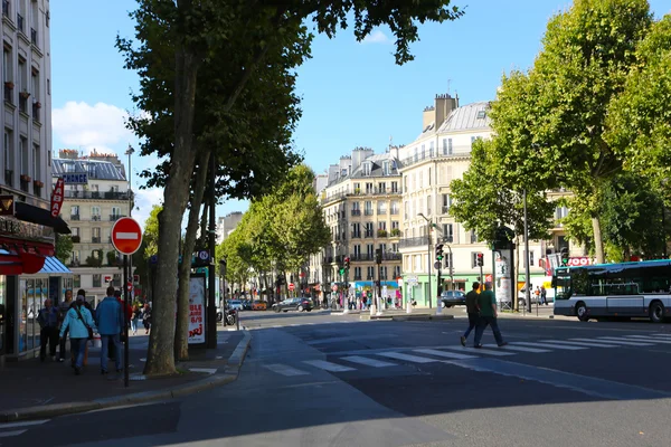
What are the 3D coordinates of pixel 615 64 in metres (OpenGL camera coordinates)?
(14.07, 8.01, -43.25)

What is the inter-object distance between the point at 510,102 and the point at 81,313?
3420 centimetres

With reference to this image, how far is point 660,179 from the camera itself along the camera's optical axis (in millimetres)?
38094

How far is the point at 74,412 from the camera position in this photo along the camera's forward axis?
489 inches

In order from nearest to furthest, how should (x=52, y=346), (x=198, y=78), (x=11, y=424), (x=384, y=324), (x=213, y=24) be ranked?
(x=11, y=424) < (x=213, y=24) < (x=198, y=78) < (x=52, y=346) < (x=384, y=324)

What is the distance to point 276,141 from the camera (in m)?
28.3

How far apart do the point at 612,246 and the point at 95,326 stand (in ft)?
138

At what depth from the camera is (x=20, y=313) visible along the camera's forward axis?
78.3 ft

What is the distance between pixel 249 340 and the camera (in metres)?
30.5

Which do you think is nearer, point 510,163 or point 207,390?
point 207,390

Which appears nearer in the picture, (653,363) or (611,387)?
(611,387)

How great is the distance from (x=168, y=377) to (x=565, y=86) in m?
32.3

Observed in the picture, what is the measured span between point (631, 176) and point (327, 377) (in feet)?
129

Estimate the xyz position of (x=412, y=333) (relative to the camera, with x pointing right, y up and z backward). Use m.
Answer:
(2.66, -3.82, -29.86)

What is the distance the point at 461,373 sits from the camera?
15359mm

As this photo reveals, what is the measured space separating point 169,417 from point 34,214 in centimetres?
1297

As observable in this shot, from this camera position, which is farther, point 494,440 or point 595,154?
point 595,154

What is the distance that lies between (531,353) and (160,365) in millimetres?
8225

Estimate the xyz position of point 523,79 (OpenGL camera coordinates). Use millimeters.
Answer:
(10410, 7939, -47562)

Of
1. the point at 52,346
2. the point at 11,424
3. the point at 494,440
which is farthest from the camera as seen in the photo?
the point at 52,346

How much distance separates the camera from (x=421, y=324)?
127 feet

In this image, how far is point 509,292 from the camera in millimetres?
56906

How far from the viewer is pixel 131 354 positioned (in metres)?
24.3
